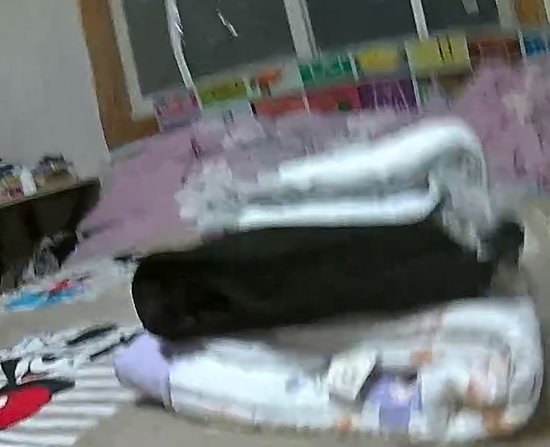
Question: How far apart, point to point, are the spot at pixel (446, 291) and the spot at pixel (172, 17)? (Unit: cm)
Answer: Looks like 182.4 cm.

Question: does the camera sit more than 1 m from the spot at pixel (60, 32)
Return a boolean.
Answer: True

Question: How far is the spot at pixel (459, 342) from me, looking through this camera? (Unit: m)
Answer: It's roughly 0.251 m from the lens.

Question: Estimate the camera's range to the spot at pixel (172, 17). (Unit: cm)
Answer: I'd estimate 187.1 cm.

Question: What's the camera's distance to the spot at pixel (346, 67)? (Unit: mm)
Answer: Approximately 1690 mm.

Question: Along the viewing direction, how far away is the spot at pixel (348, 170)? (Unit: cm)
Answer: Depth: 46.0 cm.

